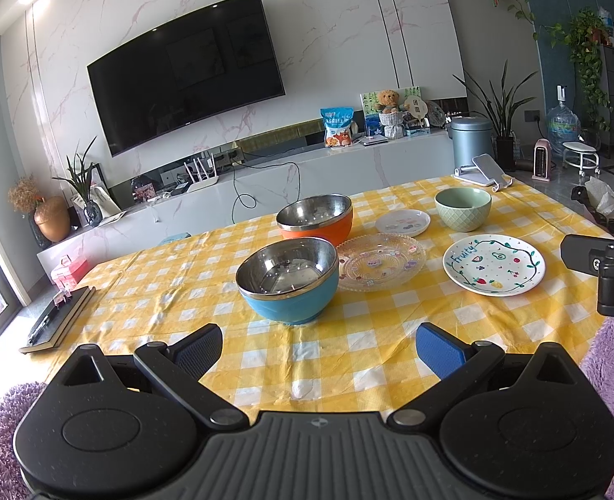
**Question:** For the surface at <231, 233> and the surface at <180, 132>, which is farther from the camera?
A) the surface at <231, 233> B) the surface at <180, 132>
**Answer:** B)

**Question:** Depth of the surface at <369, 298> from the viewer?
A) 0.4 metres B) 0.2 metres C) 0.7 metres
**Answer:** A)

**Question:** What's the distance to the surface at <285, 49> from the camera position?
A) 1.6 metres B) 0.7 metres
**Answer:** A)

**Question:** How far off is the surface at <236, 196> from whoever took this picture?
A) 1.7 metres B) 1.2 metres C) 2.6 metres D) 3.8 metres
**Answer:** A)

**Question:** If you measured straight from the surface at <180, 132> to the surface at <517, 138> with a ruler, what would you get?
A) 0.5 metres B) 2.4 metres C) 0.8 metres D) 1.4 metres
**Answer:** B)

